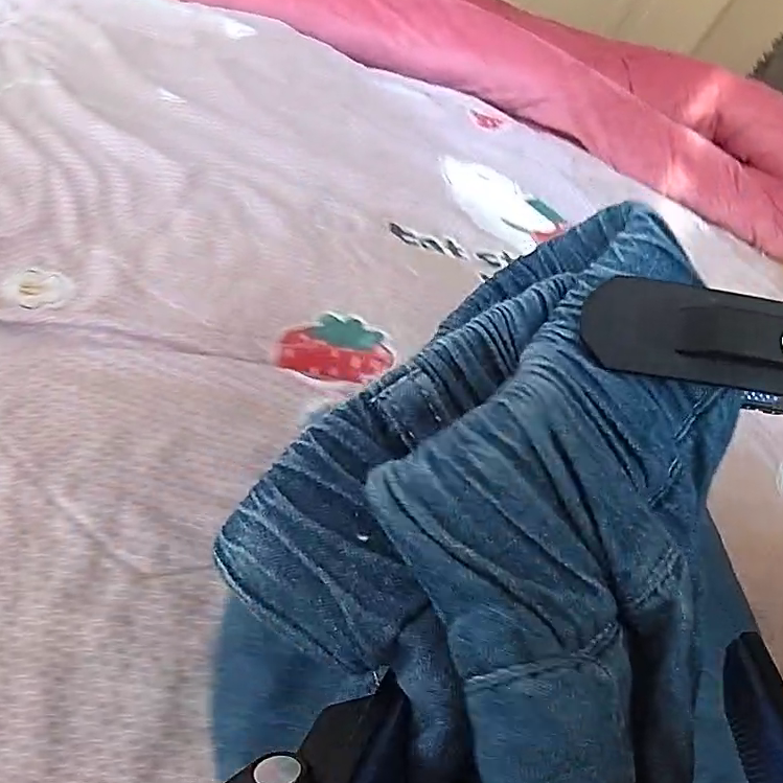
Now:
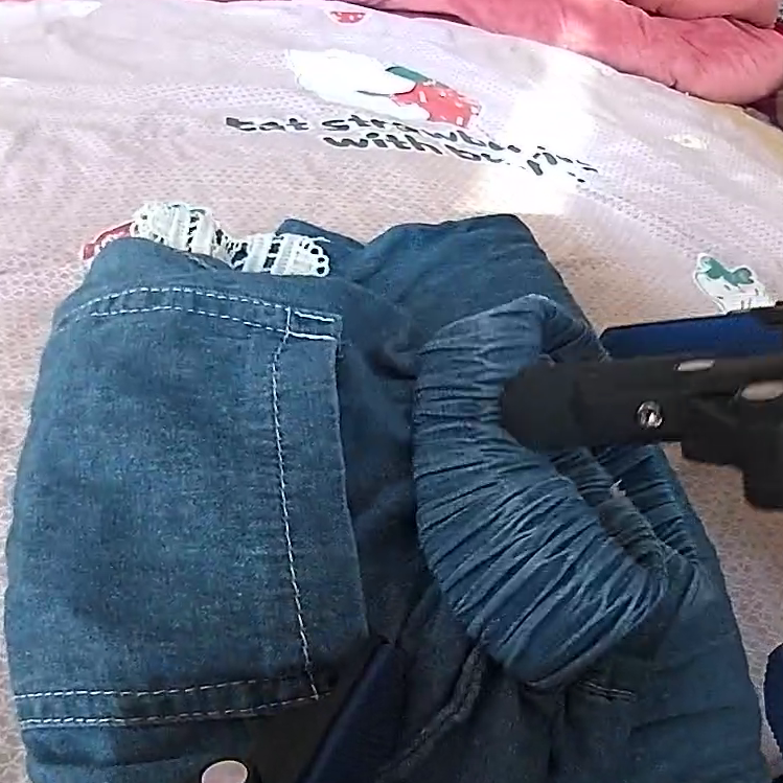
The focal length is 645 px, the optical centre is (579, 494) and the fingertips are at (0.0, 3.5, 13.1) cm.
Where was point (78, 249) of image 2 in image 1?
[270, 346]
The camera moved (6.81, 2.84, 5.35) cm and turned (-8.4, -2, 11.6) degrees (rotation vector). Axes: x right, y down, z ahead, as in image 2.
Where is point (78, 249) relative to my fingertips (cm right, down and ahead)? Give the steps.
Match in image 1: (270, 346)
Lens distortion: too large to triangulate
Depth ≈ 19.5 cm
Right of the camera ≈ -21.0 cm
Down from the camera ≈ -10.3 cm
From the fingertips = (right, down, depth) − fingertips = (-21.0, -10.3, 19.5) − (0.0, 3.5, 13.1) = (-21.0, -13.8, 6.4) cm
Between the fingers? no
